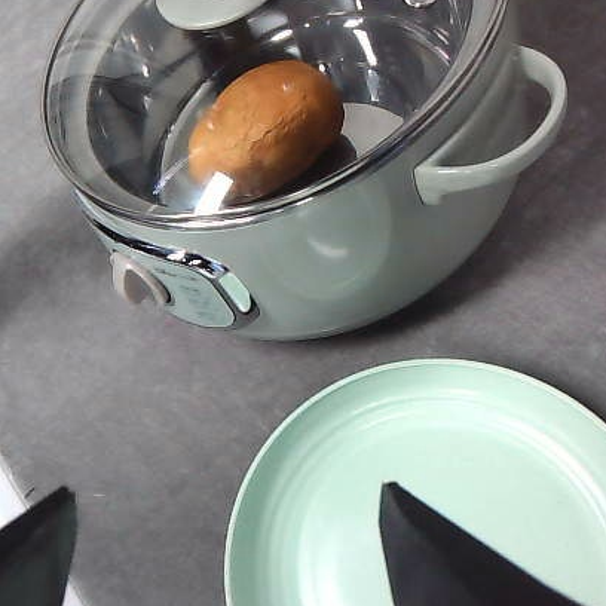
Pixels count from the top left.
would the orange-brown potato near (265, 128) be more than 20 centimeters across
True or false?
False
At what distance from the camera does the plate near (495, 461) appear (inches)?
13.1 inches
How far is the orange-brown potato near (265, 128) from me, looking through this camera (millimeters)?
358 millimeters
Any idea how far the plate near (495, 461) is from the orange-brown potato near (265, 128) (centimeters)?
20.7 centimeters
